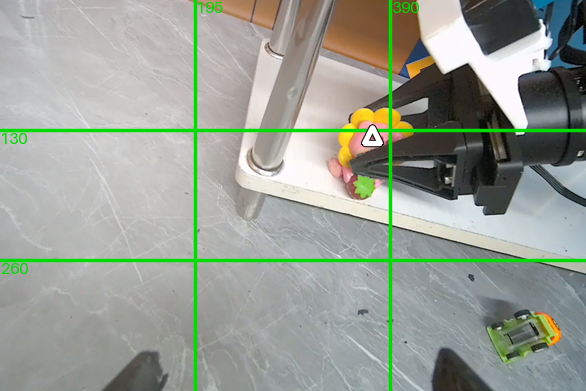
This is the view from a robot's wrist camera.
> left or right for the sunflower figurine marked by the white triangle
Right.
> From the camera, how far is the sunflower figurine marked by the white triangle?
25.8 cm.
